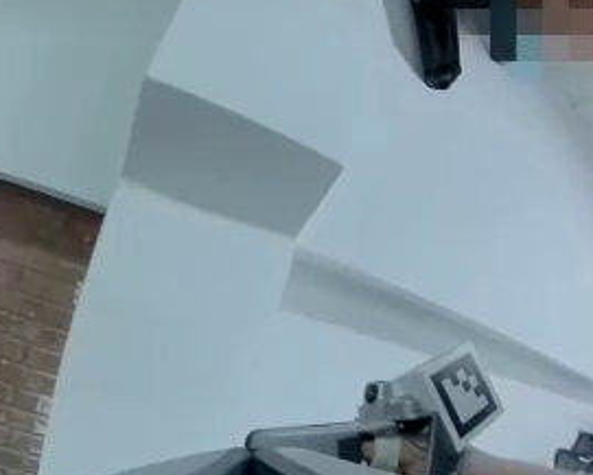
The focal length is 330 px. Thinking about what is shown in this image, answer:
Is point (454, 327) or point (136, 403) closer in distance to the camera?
point (136, 403)

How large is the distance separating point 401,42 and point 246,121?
694mm

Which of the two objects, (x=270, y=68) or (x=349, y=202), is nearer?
(x=270, y=68)

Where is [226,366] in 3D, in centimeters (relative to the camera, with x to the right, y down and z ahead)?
(-12.9, 24.3, 57.7)

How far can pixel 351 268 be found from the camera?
0.77 metres

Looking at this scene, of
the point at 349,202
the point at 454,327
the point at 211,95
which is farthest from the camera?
the point at 454,327

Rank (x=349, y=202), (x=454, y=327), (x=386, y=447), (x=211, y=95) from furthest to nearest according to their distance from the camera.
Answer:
(x=454, y=327) → (x=349, y=202) → (x=211, y=95) → (x=386, y=447)

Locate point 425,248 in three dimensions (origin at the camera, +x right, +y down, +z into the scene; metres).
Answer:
(0.346, 0.024, 0.876)

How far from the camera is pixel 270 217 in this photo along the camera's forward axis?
634 mm

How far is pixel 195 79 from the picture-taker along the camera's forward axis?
1.525 feet

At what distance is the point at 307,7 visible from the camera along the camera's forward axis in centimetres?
58.5

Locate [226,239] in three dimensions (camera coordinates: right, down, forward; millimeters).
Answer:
(-129, 2, 602)

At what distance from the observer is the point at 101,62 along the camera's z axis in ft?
1.84

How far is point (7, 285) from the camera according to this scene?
53.6 centimetres

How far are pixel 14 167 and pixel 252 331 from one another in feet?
1.79

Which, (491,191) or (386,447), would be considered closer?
(386,447)

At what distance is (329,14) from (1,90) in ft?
2.10

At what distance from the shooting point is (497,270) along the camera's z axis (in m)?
1.03

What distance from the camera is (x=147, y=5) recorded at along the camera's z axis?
61.6 centimetres

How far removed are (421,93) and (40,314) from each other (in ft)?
3.73

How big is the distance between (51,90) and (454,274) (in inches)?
42.25

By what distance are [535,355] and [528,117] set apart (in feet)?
3.17

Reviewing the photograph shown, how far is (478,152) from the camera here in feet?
3.39
